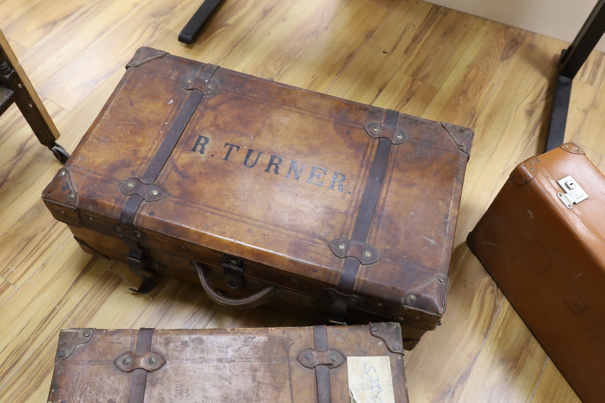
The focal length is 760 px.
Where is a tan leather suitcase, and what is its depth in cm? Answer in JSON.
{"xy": [269, 192], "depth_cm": 135.1}
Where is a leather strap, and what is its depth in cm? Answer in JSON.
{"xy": [154, 173], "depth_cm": 135.5}
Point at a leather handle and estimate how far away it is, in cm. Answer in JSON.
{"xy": [233, 301], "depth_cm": 132.3}
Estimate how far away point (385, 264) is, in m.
1.30
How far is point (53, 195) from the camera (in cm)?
133.2
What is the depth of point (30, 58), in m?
1.75
